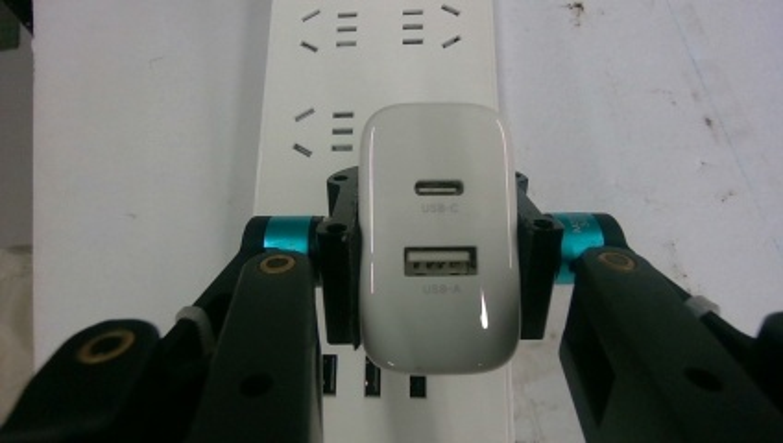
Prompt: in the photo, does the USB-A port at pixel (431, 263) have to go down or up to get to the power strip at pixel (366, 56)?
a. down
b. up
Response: b

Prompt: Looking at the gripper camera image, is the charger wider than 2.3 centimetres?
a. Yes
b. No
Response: a

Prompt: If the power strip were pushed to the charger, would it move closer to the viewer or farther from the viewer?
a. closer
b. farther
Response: a

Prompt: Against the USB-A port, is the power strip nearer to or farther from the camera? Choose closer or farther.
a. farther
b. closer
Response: a

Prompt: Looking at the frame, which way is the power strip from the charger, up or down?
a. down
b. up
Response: b

